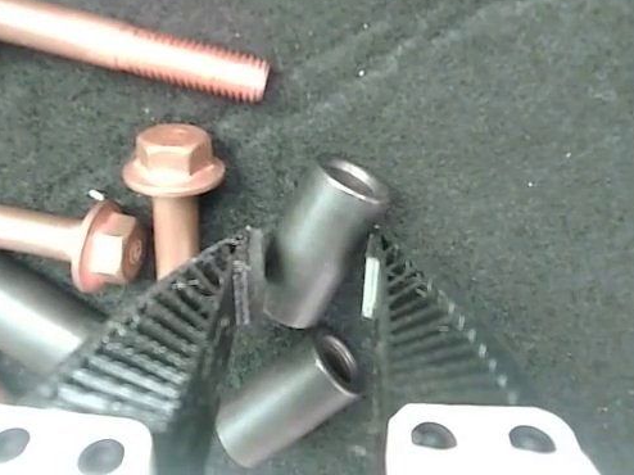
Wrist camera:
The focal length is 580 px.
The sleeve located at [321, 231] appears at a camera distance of 134 mm.
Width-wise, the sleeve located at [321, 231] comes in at 19 mm.
